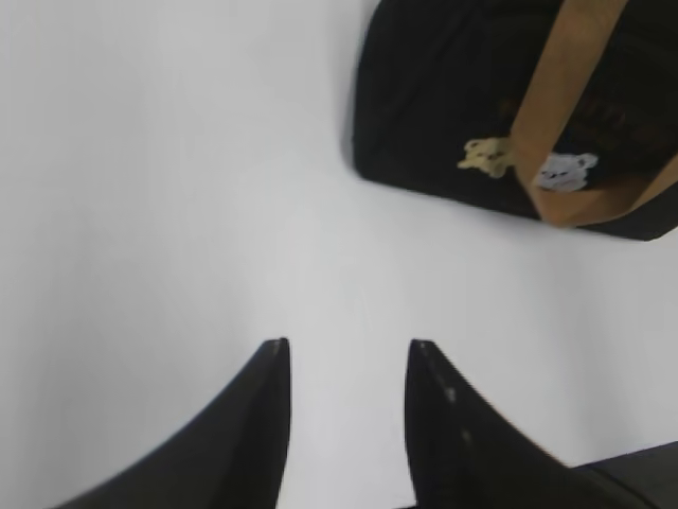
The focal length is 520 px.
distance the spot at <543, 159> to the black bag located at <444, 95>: 0.065 metres
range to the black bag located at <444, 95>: 0.262 metres
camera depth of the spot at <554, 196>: 0.302 metres
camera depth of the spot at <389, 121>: 0.282 metres
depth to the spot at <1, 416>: 0.227 metres
